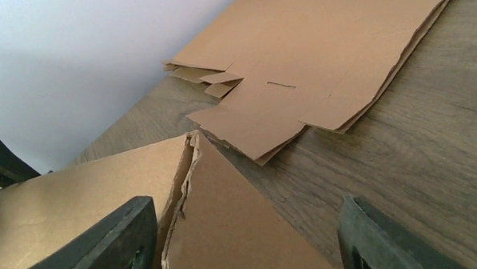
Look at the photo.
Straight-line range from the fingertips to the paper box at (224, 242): 2.3 cm.
